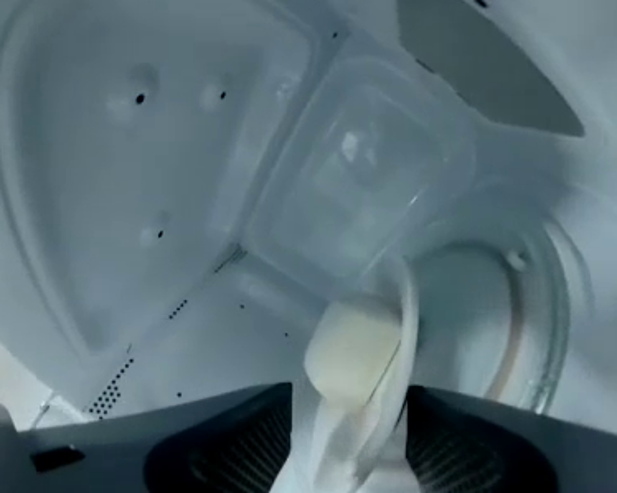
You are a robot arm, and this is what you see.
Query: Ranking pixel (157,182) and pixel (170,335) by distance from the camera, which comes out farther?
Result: Pixel (170,335)
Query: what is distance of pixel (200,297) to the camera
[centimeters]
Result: Around 27.3 cm
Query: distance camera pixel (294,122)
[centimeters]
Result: Around 24.0 cm
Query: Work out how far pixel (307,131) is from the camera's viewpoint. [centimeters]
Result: Around 25.0 cm
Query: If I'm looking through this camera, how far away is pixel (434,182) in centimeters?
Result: Around 23.2 cm
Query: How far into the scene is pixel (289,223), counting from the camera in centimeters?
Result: Around 31.6 cm
